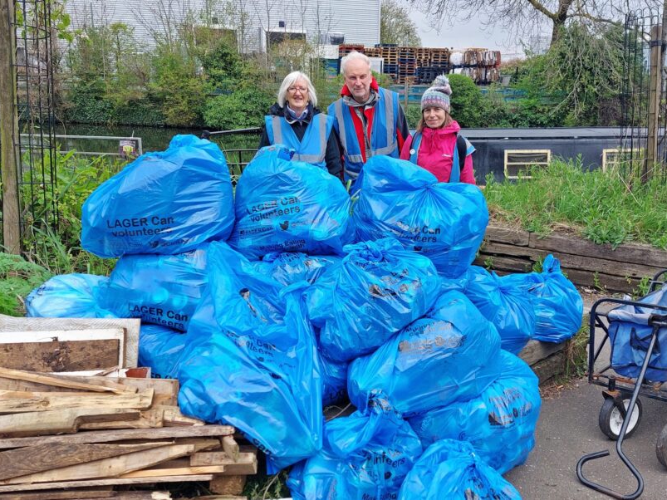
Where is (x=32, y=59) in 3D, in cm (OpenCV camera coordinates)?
(-223, -142, 526)

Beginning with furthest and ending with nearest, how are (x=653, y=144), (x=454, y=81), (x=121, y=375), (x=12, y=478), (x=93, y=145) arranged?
(x=454, y=81), (x=93, y=145), (x=653, y=144), (x=121, y=375), (x=12, y=478)

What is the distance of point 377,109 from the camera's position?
4.63m

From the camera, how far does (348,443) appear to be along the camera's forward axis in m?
2.94

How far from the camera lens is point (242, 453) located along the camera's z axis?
9.17ft

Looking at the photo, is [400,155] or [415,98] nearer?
[400,155]

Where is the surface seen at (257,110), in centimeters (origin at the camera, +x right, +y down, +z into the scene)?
(-273, -502, 2489)

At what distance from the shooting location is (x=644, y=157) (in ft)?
24.8

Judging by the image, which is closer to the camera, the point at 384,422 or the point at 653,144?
the point at 384,422

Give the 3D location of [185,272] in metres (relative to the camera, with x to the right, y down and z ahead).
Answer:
(-0.73, 0.11, 3.47)

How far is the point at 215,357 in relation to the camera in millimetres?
2976

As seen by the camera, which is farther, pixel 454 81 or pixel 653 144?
pixel 454 81

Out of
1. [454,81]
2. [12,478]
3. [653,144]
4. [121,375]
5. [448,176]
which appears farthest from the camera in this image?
[454,81]

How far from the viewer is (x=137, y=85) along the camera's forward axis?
26.5 meters

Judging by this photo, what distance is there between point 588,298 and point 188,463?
458 cm

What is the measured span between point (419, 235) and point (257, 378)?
127 centimetres

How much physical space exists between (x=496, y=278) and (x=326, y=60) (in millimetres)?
22168

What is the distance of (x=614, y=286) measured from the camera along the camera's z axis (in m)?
6.34

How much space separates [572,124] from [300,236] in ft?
63.3

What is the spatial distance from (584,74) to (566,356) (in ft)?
59.2

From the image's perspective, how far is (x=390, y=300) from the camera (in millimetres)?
3135

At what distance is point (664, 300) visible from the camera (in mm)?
4400

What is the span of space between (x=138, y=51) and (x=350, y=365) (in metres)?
25.9
